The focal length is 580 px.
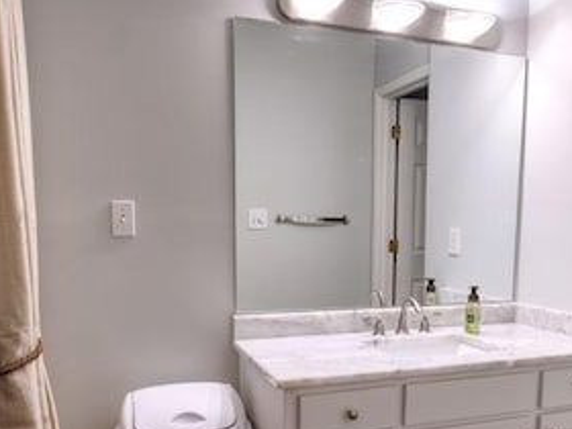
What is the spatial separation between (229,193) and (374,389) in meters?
0.87

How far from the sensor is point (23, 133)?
169 centimetres

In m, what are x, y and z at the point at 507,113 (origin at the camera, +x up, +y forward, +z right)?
(0.41, 2.48, 0.93)

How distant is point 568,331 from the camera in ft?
6.99

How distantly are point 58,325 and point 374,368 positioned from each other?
104cm

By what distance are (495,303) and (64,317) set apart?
1696 millimetres

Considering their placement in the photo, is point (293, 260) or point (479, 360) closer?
point (479, 360)

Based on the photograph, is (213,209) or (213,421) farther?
(213,209)

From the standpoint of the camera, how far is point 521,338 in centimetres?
211

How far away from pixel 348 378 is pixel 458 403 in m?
0.40

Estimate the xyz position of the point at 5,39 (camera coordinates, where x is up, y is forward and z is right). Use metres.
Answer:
(0.38, 1.45, -0.64)

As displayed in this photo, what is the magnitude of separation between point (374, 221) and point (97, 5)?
1.19 metres

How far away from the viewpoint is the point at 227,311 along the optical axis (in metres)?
2.07

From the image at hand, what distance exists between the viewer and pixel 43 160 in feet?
6.28

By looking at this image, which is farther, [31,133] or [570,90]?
[570,90]

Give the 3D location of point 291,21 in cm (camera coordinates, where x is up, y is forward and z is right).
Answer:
(66, 217, 3)

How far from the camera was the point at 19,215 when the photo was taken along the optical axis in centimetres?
144

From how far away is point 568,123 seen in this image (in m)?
2.24

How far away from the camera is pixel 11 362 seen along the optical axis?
1.42 m

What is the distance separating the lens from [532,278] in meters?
2.36

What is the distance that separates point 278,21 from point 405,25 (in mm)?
489
